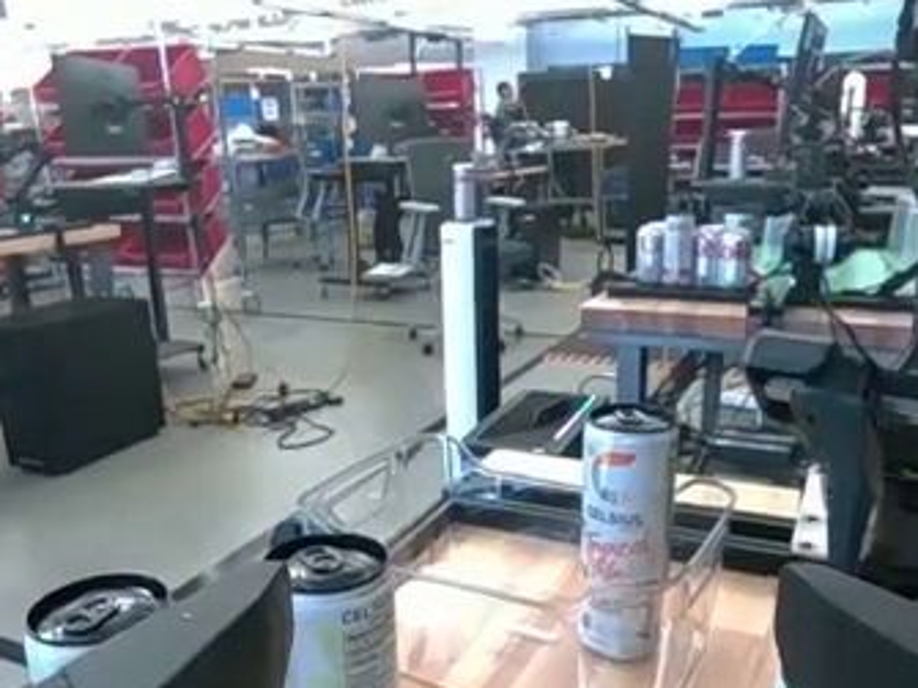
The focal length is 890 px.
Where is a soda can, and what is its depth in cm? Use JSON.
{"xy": [105, 604], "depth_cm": 35.0}
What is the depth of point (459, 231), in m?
2.559
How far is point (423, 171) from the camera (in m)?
4.908
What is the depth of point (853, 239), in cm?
177.7
